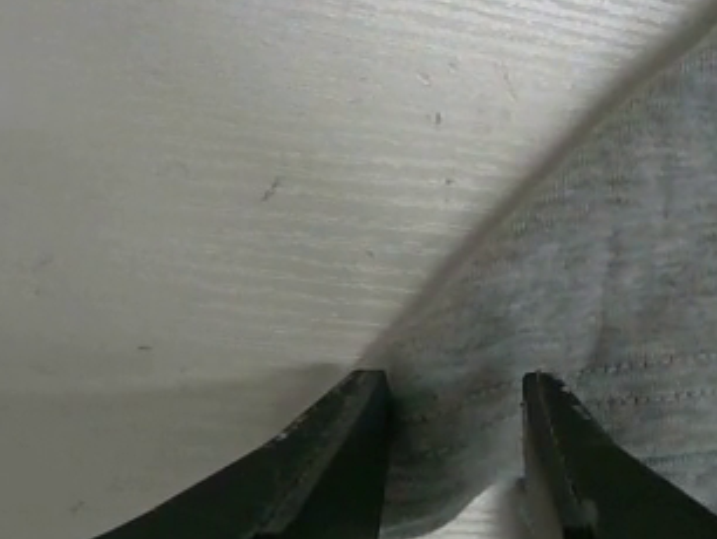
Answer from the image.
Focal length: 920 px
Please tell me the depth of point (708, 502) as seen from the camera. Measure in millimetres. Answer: Approx. 165 mm.
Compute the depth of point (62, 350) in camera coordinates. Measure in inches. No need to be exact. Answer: Approx. 6 in.
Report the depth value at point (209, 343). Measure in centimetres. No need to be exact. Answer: Approx. 15 cm.
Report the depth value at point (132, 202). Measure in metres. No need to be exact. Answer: Approx. 0.14 m.
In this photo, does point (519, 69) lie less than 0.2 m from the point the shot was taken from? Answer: Yes.
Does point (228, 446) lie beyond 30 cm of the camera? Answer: No.
